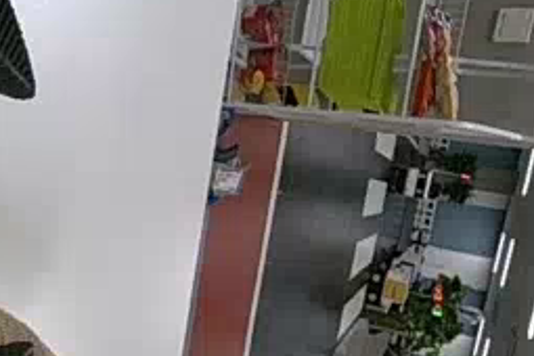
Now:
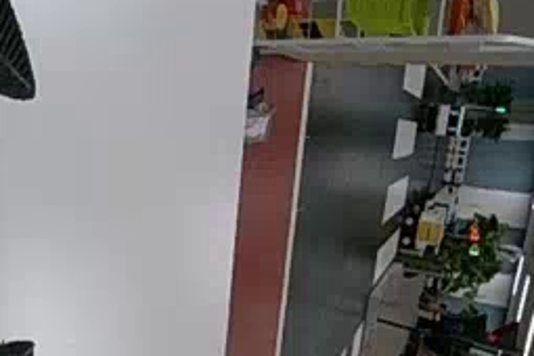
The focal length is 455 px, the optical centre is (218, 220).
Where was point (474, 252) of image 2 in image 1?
[437, 312]
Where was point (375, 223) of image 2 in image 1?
[342, 278]
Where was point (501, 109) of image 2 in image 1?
[466, 176]
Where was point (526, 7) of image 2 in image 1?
[484, 92]
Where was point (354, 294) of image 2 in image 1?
[318, 349]
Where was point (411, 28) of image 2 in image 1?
[378, 106]
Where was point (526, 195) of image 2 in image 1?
[487, 259]
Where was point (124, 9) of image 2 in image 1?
[86, 99]
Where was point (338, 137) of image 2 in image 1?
[309, 194]
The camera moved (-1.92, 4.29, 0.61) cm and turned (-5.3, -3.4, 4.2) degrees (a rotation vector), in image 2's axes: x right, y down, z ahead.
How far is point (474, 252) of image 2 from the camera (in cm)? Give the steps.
Same point in image 1: (437, 312)
Lens distortion: small
Without the rotation = (437, 312) rotated by (5.3, 3.4, -4.2) degrees = (473, 254)
Disparity in y = 254 - 252 = 2 px, too small to triangulate
Depth by eye ~ 815.0 cm
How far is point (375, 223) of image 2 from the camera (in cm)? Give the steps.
Same point in image 1: (342, 278)
Lens distortion: small
Without the rotation = (342, 278) rotated by (5.3, 3.4, -4.2) degrees = (373, 226)
Disparity in y = 226 - 223 = 3 px, too small to triangulate
Depth by eye ~ 583.8 cm
